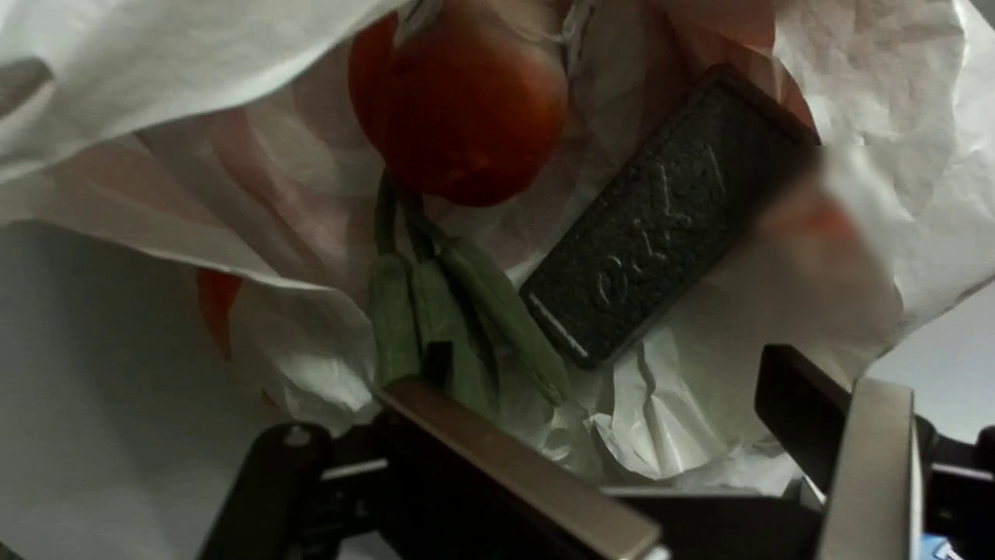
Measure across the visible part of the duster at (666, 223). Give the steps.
Real span ≈ 5.4 cm
Endpoints: (614, 176), (714, 267)
Span in the image = √((714 - 614)² + (267 - 176)²) = 135 px
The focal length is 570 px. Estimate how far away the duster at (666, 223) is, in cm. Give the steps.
Depth = focal length · real span / span in the image = 570 · 5.4 / 135 = 22.8 cm
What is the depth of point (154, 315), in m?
0.297
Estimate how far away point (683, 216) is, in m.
0.224
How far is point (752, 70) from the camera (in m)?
0.219
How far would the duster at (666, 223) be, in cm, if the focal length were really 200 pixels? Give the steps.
Depth = focal length · real span / span in the image = 200 · 5.4 / 135 = 8.0 cm
